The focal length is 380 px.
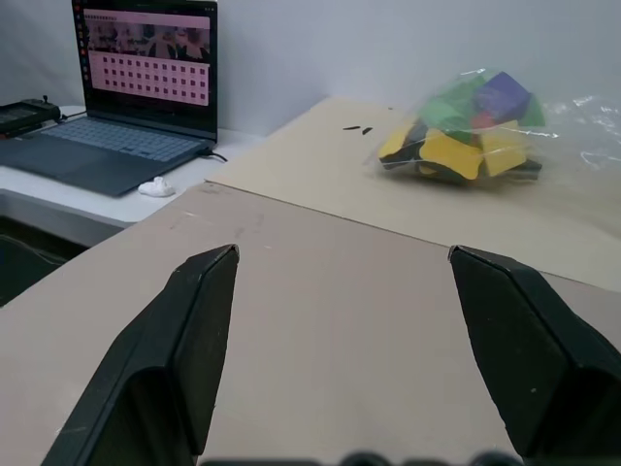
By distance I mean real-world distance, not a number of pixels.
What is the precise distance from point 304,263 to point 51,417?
18.2cm

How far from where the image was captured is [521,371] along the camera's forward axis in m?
0.072

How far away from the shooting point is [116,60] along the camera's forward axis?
0.734 metres

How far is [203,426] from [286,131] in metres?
0.510

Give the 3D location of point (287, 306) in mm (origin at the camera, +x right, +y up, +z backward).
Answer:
(-16, -49, -262)

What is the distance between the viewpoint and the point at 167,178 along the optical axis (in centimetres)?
59.4

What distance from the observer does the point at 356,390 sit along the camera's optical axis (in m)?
0.211

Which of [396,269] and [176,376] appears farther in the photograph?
[396,269]

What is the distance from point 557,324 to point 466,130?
376mm

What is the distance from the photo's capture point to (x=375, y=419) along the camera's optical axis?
197mm

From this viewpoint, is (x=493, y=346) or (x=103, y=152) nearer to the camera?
(x=493, y=346)

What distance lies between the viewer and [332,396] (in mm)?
207

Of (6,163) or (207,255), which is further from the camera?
(6,163)

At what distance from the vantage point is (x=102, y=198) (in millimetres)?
540

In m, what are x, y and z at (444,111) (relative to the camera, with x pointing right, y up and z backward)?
(0.147, 0.137, -0.424)

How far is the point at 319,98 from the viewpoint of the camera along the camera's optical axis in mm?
696

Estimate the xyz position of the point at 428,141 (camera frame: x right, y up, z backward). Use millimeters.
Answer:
(123, 98, -404)

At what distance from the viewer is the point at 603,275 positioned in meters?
0.317

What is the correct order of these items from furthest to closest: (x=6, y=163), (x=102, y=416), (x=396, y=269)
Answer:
(x=6, y=163) > (x=396, y=269) > (x=102, y=416)

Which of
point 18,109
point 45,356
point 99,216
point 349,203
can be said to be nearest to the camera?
point 45,356

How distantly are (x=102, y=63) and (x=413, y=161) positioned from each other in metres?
0.670

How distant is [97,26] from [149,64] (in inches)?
5.05

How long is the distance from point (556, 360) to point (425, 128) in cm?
38.4
